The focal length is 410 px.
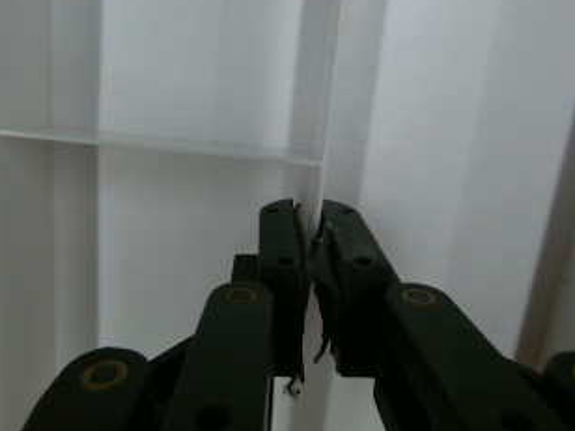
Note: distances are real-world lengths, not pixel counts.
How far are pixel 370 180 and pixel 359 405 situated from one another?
0.338ft

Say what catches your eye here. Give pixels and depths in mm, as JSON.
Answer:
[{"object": "thin white divider", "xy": [322, 111], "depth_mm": 163}]

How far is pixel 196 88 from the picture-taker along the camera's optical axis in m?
0.165

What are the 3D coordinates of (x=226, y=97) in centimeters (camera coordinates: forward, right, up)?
(16.6, -2.5, 4.9)

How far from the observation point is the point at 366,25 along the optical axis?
157 millimetres

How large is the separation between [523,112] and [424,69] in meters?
0.043

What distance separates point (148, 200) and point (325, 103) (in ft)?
0.282

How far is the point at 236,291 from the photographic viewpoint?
0.259 feet

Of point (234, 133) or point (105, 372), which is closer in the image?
point (105, 372)

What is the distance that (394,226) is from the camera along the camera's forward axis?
172 mm

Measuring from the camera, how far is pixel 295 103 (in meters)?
0.165

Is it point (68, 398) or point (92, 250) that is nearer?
point (68, 398)

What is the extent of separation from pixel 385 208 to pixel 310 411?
0.100 metres

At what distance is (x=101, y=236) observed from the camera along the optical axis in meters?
0.179

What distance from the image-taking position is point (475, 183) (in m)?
0.168

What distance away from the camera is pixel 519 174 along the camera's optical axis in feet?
0.548

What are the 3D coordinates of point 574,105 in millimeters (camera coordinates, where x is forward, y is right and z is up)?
(161, 111, 43)
